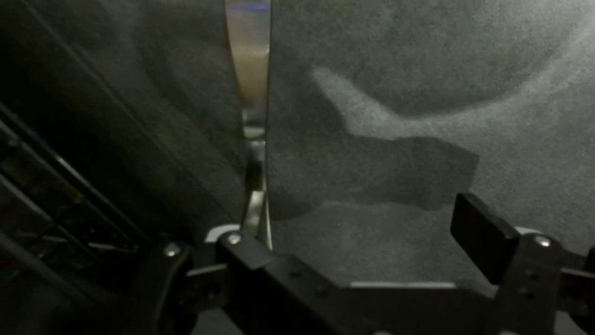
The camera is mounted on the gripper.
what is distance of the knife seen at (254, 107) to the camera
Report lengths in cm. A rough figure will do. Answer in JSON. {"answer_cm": 16}
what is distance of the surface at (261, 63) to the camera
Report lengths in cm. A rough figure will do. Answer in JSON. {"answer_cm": 15}
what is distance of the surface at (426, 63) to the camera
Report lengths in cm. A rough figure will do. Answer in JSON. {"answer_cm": 15}
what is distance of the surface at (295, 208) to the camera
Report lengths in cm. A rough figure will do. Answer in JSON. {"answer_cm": 18}
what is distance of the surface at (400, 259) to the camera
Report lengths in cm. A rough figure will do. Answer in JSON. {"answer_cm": 19}
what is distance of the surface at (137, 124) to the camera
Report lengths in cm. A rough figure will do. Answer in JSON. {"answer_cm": 16}
